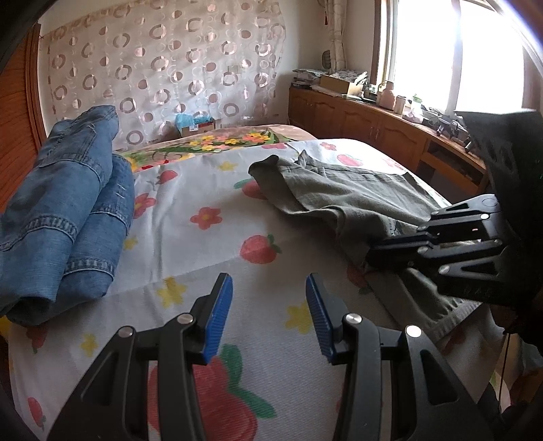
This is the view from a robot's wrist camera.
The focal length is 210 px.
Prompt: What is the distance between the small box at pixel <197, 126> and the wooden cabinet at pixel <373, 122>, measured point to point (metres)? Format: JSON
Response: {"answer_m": 1.39}

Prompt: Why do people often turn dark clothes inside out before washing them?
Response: It helps reduce fading and wear on the outer side of the fabric.

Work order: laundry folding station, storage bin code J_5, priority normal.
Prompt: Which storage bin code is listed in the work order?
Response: The storage bin code is J_5.

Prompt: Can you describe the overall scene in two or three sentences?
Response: A table with a fruit-and-flower patterned cover fills most of the view, with blue denim on the left and a greyish-green fabric item on the right. A second black gripper reaches in from the right, while the viewing gripper's two fingers rise from the bottom. Behind the table are a wall or hanging with circle patterns, wooden cabinets and bright windows.

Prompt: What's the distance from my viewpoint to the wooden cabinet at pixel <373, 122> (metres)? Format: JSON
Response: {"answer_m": 1.21}

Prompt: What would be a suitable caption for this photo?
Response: Black robot grippers work with clothing on a table with a fruit-patterned cover.

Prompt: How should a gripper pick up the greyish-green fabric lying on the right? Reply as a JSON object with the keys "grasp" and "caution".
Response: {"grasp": "pinch a raised fold or a loose edge of the fabric", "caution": "lift slowly so it does not snag or drag the cover underneath"}

